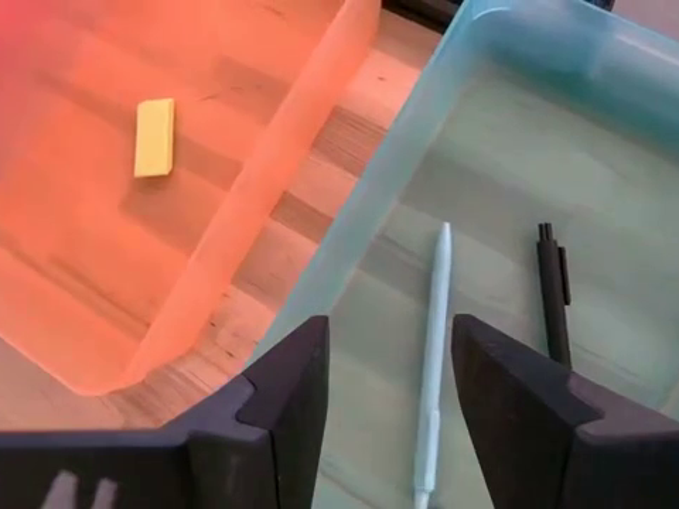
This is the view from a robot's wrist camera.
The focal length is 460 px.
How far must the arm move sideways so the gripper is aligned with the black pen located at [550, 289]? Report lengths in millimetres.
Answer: 90 mm right to line up with the black pen located at [550, 289].
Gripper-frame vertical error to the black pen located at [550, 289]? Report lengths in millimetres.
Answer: The TCP, moving up or down in the gripper's own frame to center on the black pen located at [550, 289], needs to go 42 mm down.
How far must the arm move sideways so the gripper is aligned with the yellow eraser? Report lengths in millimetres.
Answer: 127 mm left to line up with the yellow eraser.
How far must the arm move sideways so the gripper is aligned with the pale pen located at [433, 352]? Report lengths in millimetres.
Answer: 31 mm right to line up with the pale pen located at [433, 352].
